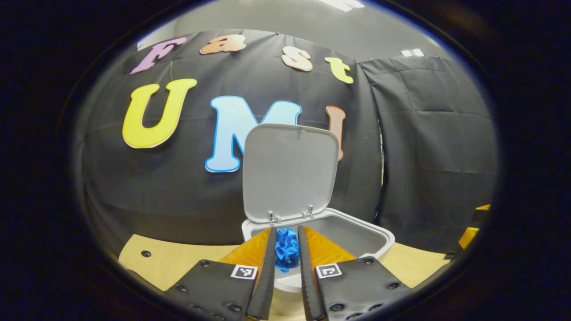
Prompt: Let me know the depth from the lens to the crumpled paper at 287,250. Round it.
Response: 11 centimetres

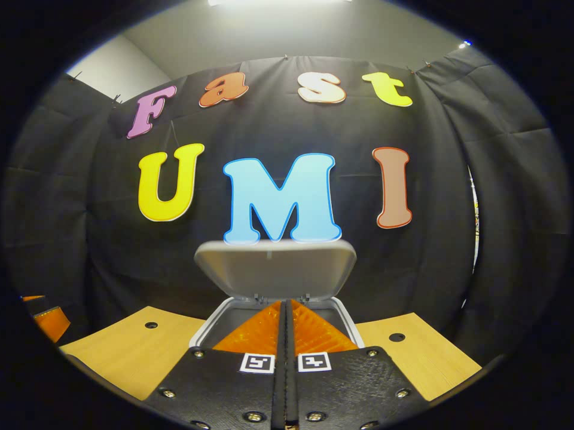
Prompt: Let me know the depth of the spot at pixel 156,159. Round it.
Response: 57 centimetres

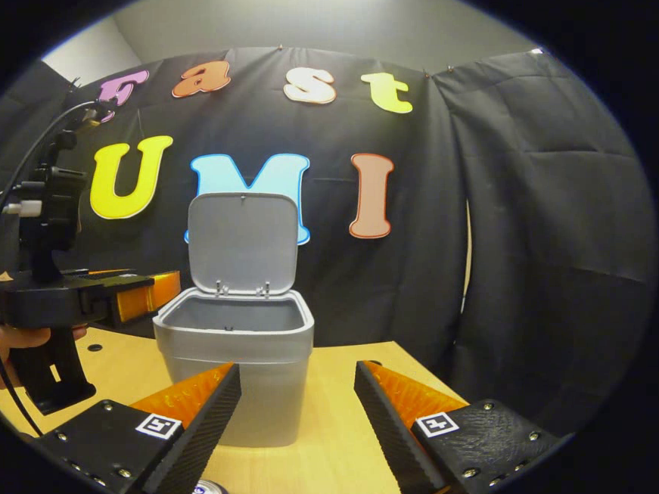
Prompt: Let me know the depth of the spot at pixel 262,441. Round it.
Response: 23 centimetres

